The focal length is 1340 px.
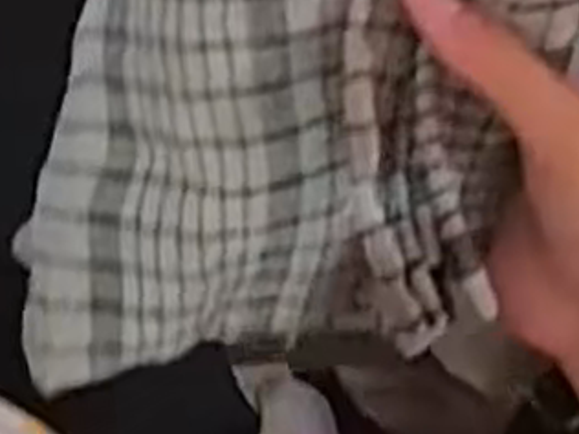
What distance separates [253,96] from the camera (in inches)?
13.45

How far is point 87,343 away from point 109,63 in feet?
0.257

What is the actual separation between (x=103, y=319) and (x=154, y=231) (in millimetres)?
31

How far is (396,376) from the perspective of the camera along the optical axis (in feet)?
2.577

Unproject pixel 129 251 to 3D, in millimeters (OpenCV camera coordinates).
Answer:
(-44, 9, 364)

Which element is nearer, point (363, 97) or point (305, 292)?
point (363, 97)

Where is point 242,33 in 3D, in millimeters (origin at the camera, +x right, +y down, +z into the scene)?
(-12, -45, 332)

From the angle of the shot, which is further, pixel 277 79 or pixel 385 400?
pixel 385 400

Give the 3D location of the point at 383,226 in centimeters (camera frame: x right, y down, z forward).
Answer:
(2.4, 0.2, 34.4)

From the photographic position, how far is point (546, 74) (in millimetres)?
340

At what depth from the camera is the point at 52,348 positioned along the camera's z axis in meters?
0.374

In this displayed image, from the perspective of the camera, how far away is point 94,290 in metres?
0.369

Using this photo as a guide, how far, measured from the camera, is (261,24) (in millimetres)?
331

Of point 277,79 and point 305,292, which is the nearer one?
point 277,79

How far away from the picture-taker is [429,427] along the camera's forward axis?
788 millimetres

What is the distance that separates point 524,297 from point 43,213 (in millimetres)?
141

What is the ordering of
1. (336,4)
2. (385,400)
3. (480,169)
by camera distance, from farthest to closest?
(385,400)
(480,169)
(336,4)

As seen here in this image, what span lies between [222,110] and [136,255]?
0.162 feet

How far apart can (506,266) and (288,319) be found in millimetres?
65

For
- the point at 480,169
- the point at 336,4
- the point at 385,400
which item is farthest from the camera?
the point at 385,400

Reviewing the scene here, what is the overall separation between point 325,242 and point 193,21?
7.7 cm

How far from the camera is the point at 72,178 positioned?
1.201 ft

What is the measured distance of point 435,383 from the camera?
2.590ft
